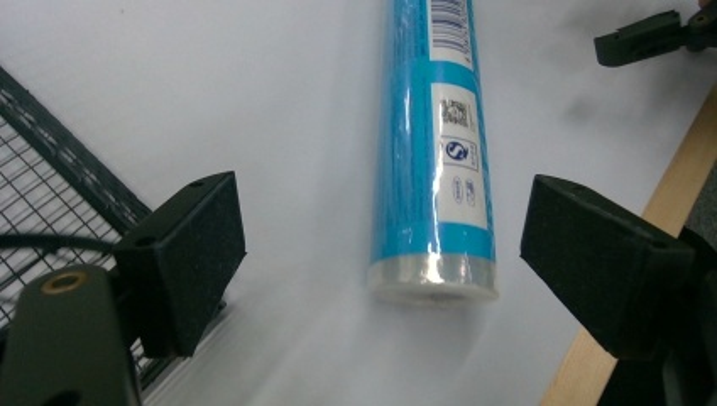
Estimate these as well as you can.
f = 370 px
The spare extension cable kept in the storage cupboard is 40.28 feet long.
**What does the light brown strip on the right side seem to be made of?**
It seems to be made of wood.

**How far away does pixel <175, 301> sit from the point where this was shot, in centimetres? Round it.**
7cm

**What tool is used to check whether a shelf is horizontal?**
A spirit level

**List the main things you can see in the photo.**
Blue wrapped roll, black gripper fingers, black wire mesh, wooden strip

**Based on this photo, what's the distance between the blue tube at <433, 159> and pixel <411, 227>, in centimetres? Round it.**
3cm

**What is the range offset of pixel <278, 161> behind pixel <215, 329>, in centimetres? Round it.**
4cm

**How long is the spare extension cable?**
The spare extension cable is 40.28 feet long.

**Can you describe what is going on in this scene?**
A blue cylindrical package with a white label lies on a pale surface between two black gripper fingers. Part of a black wire mesh item is on the left, and a strip of light wood runs along the right side.

**Tell me the depth offset from pixel <188, 337> to the blue tube at <433, 159>. Report lengths in centimetres. Round it.**
9cm

